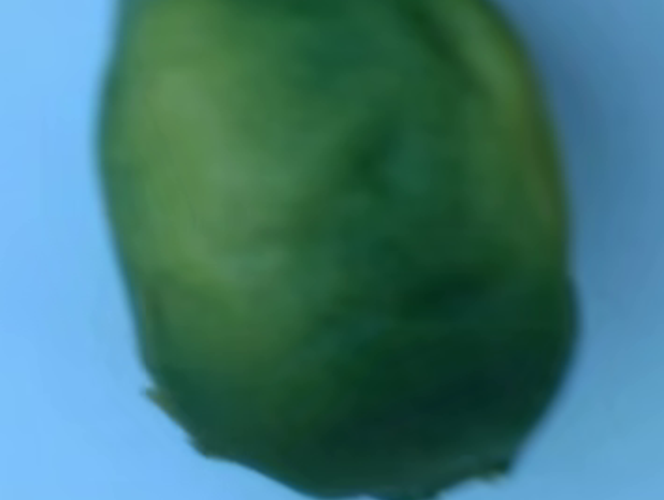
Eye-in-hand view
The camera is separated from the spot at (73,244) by 18 cm.
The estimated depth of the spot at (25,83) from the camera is 18 cm.
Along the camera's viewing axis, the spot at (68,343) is 19 cm out.
